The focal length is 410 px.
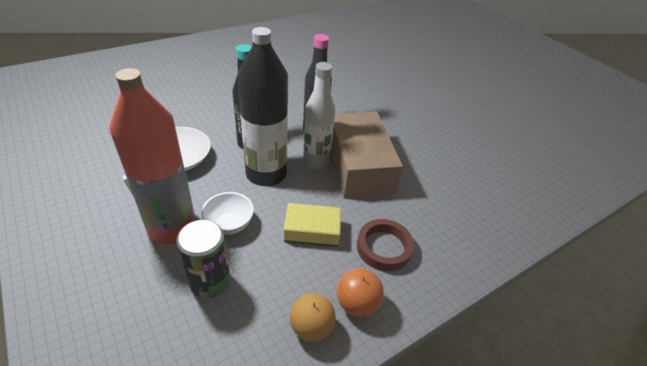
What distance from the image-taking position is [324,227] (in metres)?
0.729

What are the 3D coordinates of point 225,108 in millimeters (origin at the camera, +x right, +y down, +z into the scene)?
(-248, -188, 1033)

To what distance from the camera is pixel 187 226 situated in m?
0.603

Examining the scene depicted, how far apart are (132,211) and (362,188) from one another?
44.6 centimetres

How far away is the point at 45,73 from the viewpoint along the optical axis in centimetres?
108.7

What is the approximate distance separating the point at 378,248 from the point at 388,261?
0.175 ft

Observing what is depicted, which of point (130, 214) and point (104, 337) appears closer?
point (104, 337)

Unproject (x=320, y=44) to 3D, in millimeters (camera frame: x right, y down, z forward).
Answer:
(-7, -283, 836)

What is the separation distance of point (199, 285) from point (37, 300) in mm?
255

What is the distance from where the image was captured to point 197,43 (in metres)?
1.268

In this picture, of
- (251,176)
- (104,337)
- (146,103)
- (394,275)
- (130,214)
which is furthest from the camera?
(251,176)

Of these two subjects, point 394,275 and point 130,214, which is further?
point 130,214

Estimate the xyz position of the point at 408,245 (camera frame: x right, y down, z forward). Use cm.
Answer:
(15.2, 11.3, 73.1)

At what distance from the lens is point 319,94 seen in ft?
2.563

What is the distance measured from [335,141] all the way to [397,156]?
13.9 centimetres

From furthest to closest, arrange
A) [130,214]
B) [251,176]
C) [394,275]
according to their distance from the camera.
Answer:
[251,176], [130,214], [394,275]

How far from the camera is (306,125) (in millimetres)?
833

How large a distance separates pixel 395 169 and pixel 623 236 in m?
1.765

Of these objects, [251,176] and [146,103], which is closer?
[146,103]

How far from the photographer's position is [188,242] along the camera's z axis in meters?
0.583

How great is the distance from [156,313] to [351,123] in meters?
0.526

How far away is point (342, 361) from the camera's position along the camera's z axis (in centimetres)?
60.0

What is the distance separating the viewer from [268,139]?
761mm
